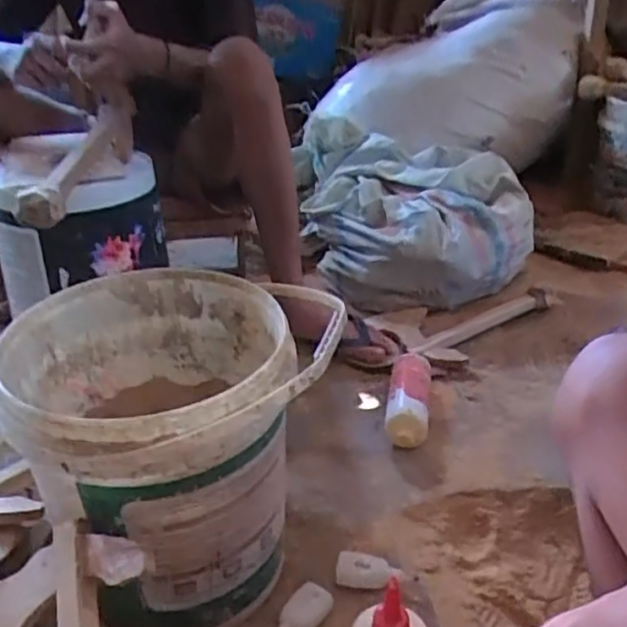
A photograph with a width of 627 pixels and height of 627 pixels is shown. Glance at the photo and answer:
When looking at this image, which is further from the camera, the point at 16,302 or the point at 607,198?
the point at 607,198

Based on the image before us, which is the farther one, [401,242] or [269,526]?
[401,242]

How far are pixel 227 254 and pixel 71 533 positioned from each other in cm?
102.7

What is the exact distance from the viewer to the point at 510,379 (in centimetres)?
117.7

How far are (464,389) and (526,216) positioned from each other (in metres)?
0.45

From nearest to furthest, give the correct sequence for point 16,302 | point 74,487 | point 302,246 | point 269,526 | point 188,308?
1. point 74,487
2. point 269,526
3. point 188,308
4. point 16,302
5. point 302,246

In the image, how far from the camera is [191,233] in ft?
4.53

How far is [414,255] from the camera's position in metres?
1.34

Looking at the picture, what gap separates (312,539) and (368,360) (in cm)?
42.3

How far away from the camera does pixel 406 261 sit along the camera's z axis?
1.35 m

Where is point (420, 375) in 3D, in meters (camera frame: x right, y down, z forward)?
(0.177, 0.103, 1.090)

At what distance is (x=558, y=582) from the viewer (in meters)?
0.86

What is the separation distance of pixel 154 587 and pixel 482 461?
0.55 meters

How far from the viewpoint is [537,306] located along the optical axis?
1.34 metres

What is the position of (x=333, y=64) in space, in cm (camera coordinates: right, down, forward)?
(7.1, -88.7, 234.4)

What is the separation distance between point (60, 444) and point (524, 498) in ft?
2.13

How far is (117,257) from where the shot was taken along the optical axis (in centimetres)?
102.6

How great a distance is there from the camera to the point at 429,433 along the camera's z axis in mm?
1047

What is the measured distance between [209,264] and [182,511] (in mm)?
1019

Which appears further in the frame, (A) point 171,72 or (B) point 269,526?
(A) point 171,72

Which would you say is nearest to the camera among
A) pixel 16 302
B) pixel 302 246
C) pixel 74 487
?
pixel 74 487

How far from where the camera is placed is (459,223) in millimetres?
1369

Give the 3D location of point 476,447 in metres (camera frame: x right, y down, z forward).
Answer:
(0.258, 0.212, 1.042)
